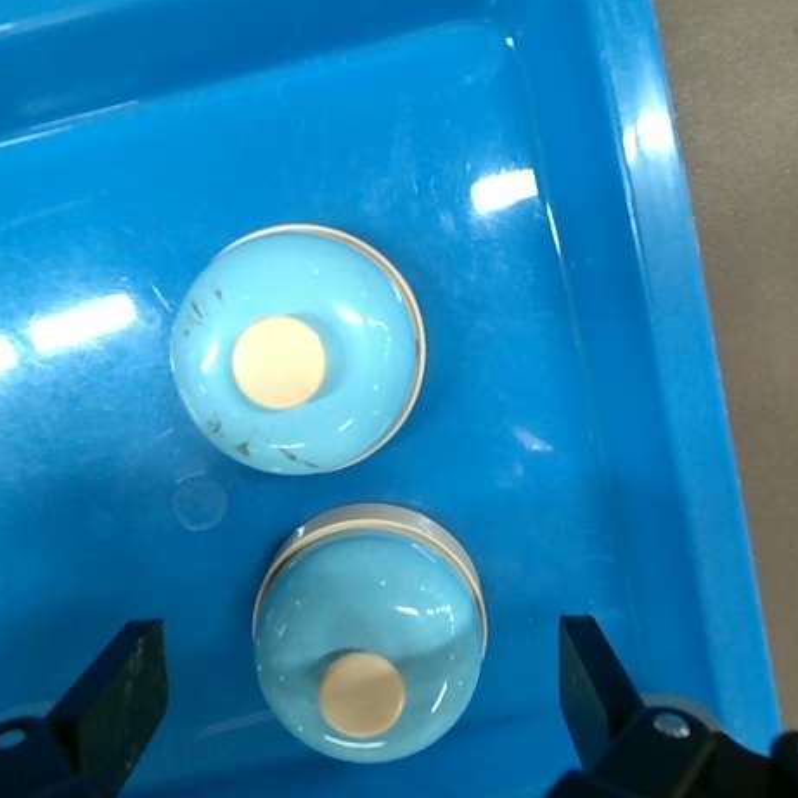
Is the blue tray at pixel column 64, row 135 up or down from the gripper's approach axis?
Up.

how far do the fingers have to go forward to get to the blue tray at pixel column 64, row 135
1.1in.

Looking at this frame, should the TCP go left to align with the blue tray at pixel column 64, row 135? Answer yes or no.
Yes

